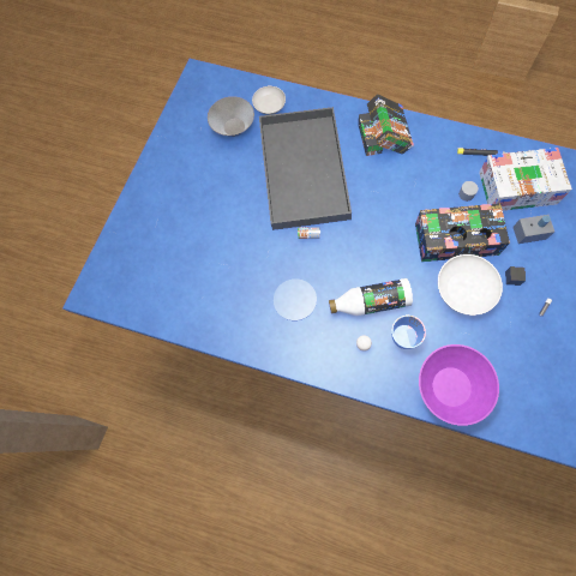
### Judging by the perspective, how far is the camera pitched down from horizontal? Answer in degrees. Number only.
71

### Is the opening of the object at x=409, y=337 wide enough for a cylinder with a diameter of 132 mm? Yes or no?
No

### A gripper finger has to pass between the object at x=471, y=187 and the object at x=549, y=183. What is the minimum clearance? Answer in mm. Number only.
24

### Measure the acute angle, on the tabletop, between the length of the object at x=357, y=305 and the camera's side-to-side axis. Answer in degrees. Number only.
9

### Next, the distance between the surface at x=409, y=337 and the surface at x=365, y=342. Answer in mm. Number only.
101

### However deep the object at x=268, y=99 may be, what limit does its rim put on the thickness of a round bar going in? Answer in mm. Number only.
84

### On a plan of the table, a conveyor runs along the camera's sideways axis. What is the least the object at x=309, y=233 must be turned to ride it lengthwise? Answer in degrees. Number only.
1

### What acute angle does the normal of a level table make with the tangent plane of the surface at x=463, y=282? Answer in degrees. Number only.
90

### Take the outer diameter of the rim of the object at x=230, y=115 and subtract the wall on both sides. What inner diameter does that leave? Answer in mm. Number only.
112

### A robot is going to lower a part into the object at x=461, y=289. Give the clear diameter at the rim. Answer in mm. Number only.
133

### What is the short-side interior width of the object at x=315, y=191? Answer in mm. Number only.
179

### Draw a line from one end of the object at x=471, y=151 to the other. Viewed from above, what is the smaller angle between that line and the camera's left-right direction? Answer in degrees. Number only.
6

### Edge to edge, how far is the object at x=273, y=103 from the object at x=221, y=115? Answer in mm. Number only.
23

